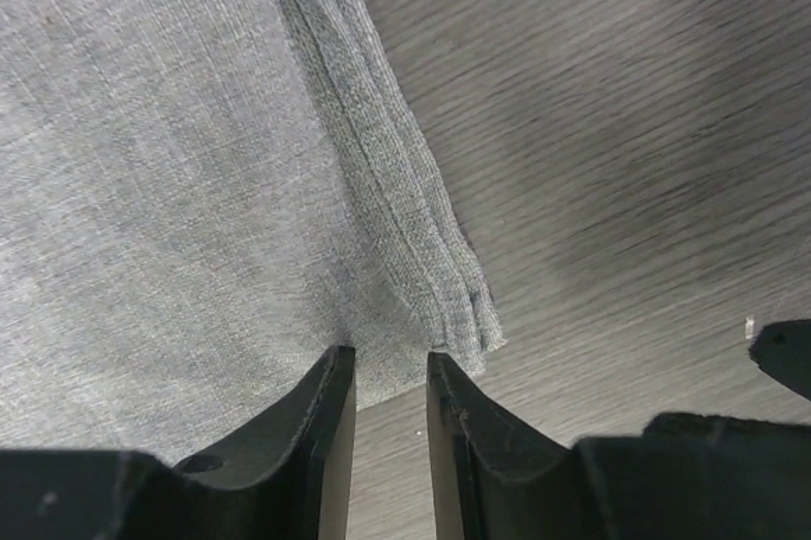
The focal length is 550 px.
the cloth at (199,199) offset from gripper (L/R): 4.9 cm to the left
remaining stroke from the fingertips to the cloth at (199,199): 3.1 cm
